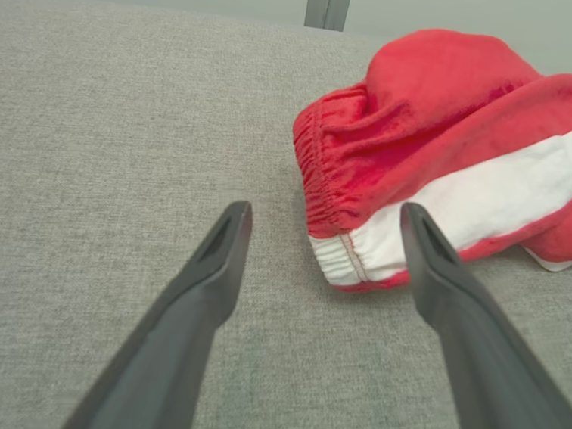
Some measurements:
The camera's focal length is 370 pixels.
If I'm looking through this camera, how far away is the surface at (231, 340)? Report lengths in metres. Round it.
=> ~0.14 m
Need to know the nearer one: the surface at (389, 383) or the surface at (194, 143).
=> the surface at (389, 383)
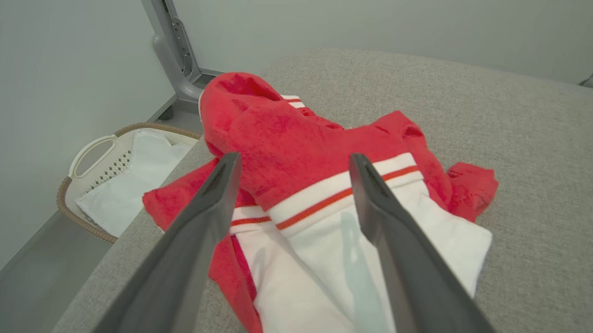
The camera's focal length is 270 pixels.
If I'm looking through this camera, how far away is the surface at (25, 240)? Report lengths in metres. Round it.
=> ~0.47 m
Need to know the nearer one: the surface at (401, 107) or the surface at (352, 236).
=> the surface at (352, 236)
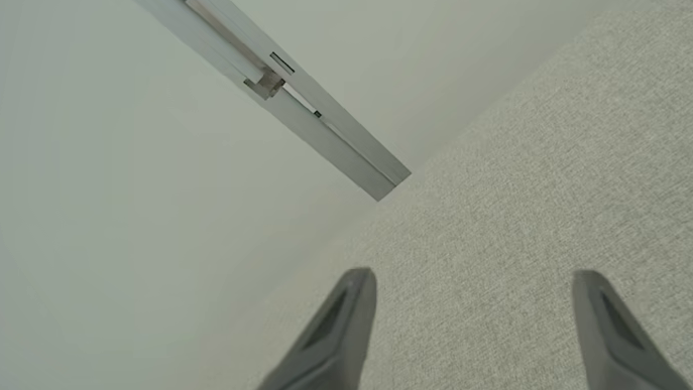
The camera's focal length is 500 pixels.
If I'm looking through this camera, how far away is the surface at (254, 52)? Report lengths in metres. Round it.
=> ~0.71 m
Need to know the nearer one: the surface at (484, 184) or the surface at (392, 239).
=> the surface at (484, 184)
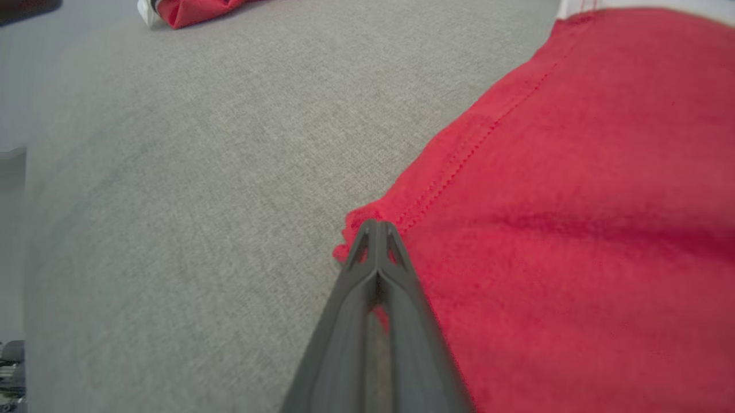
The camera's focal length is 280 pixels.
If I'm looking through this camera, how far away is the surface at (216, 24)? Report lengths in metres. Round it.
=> ~0.25 m
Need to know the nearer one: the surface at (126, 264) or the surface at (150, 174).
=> the surface at (126, 264)
